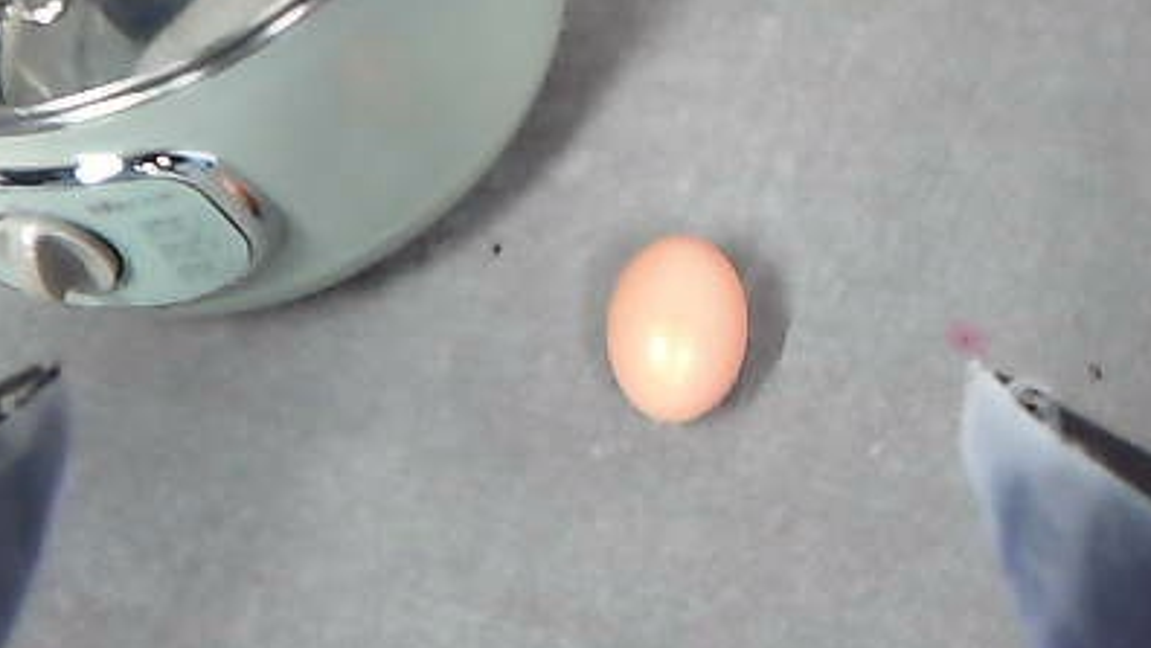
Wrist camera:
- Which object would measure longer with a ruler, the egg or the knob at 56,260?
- the egg
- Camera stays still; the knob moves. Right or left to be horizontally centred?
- right
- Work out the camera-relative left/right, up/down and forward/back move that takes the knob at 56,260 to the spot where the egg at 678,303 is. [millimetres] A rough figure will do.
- right by 184 millimetres, down by 13 millimetres and forward by 1 millimetre
